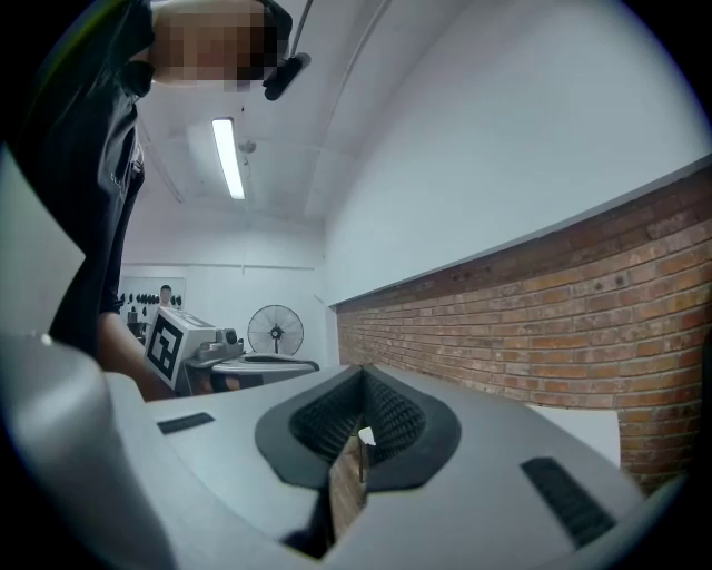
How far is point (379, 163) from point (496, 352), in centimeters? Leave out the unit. 165.5
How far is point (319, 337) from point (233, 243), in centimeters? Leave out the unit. 226.1
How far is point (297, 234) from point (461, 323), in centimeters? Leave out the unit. 300.7
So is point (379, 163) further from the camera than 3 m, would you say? No
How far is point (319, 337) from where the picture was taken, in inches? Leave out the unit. 111.2
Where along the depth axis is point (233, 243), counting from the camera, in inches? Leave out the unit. 97.9
